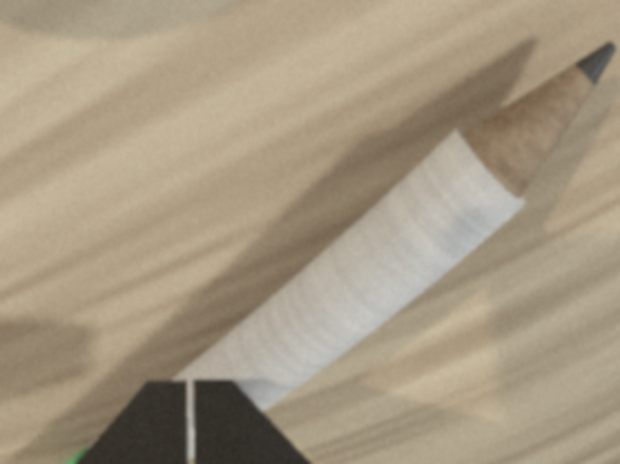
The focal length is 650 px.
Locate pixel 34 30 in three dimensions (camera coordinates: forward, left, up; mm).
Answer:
(66, 31, 23)

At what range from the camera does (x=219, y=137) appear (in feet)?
0.255

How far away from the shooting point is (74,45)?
0.068 metres

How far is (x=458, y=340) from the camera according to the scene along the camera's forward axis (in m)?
0.106

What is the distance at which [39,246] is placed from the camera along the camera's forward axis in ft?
0.280

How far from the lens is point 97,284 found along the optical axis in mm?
90

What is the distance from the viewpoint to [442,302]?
0.100 metres

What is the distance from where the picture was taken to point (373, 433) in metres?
0.120

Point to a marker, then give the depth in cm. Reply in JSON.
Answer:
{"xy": [395, 246], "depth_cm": 7.7}

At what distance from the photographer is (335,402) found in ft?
0.370
